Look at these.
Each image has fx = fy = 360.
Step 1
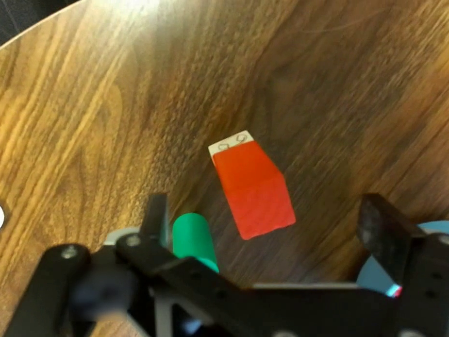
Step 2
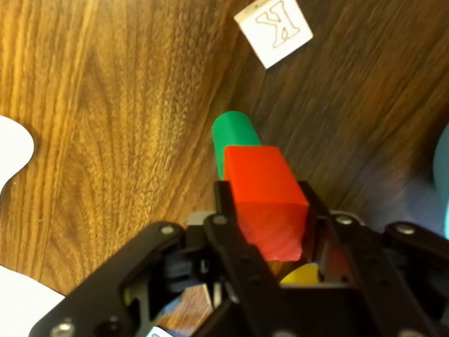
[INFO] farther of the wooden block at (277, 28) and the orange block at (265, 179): the wooden block
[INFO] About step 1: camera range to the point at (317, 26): 24cm
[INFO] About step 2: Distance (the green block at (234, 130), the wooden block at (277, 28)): 6cm
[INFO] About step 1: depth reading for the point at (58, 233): 26cm
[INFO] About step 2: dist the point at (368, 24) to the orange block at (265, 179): 14cm
